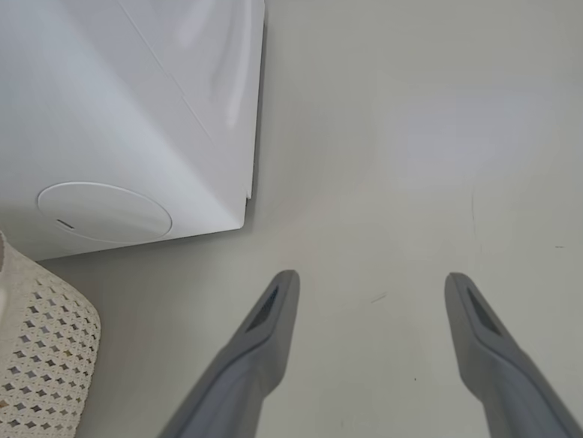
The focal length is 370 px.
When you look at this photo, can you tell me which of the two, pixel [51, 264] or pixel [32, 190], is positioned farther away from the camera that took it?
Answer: pixel [51, 264]
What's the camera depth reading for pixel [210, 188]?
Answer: 33.6 centimetres
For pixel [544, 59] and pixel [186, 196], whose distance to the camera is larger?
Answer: pixel [544, 59]
